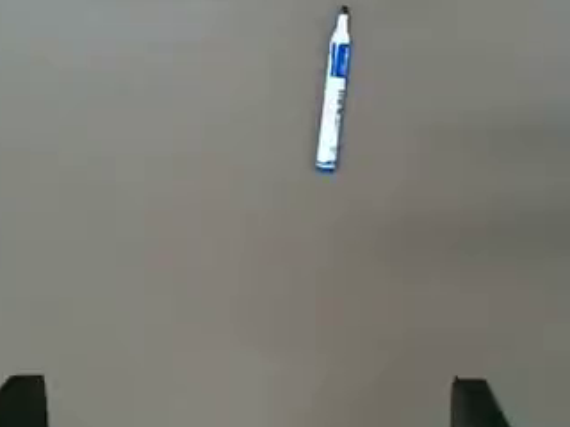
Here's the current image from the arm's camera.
How far are the spot at x=141, y=63 and the spot at x=512, y=333 from each other?
a: 0.279 metres b: 0.396 metres
b
Range to the spot at x=6, y=89?
a: 0.315 metres b: 1.105 metres c: 0.590 metres
c
How far does the camera sit from the spot at x=202, y=246?
a: 1.152 metres b: 0.609 metres
b
In three-dimensional space, how far apart are the spot at x=6, y=89 and the spot at x=148, y=328?
a: 0.149 metres b: 0.243 metres
b
